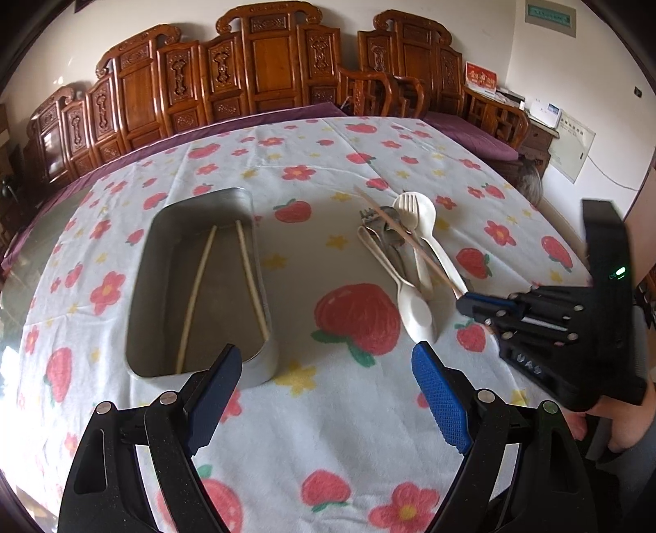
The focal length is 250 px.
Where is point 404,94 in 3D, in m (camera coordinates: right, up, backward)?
(0.307, 0.741, -0.780)

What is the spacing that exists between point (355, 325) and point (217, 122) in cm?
125.9

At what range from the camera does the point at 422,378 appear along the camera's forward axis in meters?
0.103

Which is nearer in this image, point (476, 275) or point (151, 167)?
point (476, 275)

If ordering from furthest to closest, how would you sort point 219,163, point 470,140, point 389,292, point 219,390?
point 470,140 → point 219,163 → point 389,292 → point 219,390

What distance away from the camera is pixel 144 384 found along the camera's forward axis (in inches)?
6.91

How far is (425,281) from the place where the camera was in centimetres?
24.7

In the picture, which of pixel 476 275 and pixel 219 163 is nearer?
pixel 476 275

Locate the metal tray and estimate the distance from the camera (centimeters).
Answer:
(143, 266), 19.9 centimeters

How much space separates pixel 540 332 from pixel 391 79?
848 millimetres

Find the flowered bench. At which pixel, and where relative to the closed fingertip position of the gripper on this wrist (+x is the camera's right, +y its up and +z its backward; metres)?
(328, 147), offset (0.002, 0.299, -0.328)

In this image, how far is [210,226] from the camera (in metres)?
0.294

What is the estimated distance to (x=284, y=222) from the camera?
12.21 inches

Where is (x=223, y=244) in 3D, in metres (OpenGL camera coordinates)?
(-0.125, 0.041, -0.282)

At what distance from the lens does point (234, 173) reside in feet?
1.297

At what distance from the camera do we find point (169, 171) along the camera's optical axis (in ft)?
1.385

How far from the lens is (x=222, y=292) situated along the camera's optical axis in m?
0.241

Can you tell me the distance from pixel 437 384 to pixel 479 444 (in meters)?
0.037

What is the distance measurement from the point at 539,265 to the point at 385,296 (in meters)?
0.263
